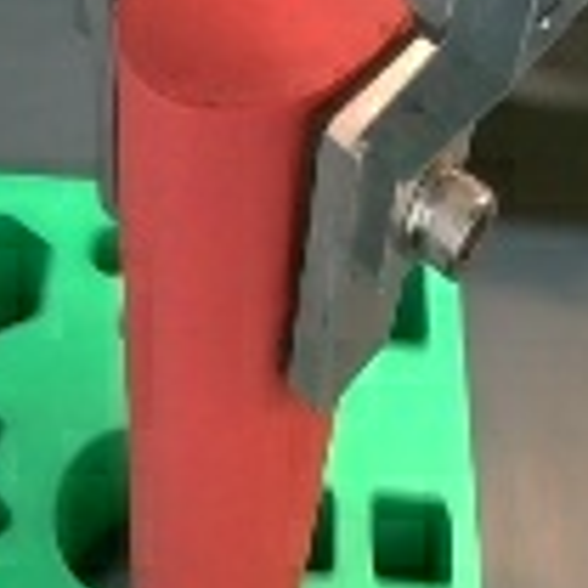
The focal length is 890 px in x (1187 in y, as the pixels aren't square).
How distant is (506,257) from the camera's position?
1.446 ft

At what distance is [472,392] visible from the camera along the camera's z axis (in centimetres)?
39.8

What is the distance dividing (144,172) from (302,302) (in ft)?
0.09

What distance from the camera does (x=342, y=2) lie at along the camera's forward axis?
0.414ft

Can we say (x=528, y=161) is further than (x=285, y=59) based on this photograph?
Yes

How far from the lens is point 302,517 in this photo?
18.0 centimetres

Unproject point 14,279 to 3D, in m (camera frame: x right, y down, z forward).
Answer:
(-0.122, -0.005, 0.378)

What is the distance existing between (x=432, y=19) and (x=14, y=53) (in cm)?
42.0

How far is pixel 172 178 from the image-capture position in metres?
0.12

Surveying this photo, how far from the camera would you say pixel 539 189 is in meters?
0.44

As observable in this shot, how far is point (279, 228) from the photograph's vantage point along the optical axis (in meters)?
0.13

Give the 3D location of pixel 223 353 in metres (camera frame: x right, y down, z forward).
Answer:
(-0.011, 0.007, 0.138)

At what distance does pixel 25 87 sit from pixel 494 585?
1.008 ft

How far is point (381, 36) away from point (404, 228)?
20 millimetres

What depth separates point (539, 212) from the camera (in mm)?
448

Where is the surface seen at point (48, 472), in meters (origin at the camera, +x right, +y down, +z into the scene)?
(-0.086, 0.047, 0.300)

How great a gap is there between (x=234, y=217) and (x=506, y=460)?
28.2 cm

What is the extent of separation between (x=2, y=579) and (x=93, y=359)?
0.07 meters

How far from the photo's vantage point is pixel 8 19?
504 millimetres
